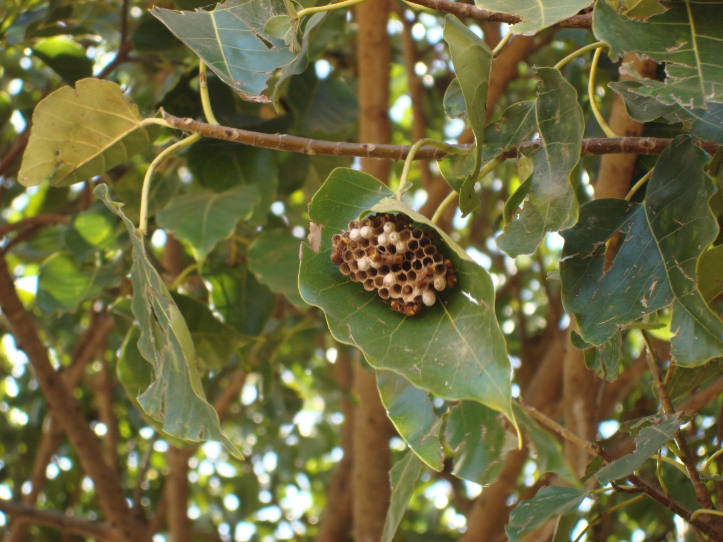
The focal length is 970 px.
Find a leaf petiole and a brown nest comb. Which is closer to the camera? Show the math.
Leaf petiole: pixel (150, 177), depth ≈ 40.0 cm
Brown nest comb: pixel (393, 261), depth ≈ 34.9 cm
Depths: 34.9 < 40.0
Closer: brown nest comb
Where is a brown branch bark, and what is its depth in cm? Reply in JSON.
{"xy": [402, 151], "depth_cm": 37.4}
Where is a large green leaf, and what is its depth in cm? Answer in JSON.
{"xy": [167, 351], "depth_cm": 39.3}
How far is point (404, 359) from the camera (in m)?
0.337
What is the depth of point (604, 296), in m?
0.366
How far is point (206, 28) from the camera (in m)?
0.403
